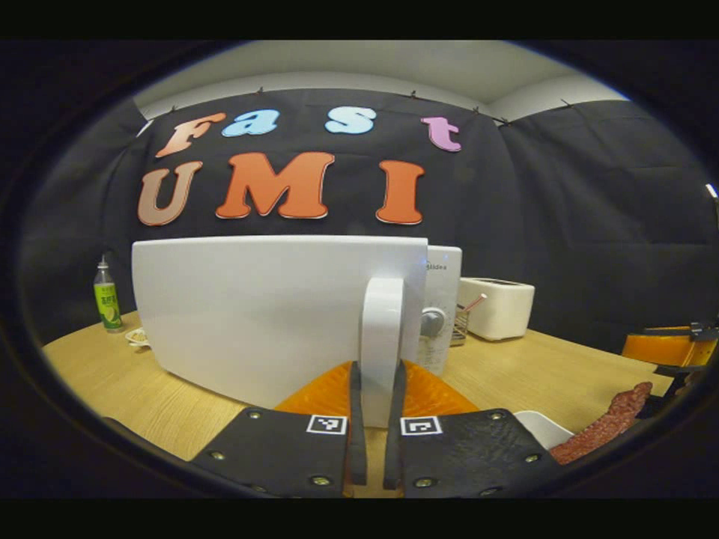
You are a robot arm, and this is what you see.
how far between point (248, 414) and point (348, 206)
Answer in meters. 0.718
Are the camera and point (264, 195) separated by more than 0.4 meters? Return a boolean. true
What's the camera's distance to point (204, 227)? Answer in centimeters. 68.7
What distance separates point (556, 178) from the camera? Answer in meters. 0.529
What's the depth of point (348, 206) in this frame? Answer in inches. 28.6
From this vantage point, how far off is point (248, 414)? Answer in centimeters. 7.0
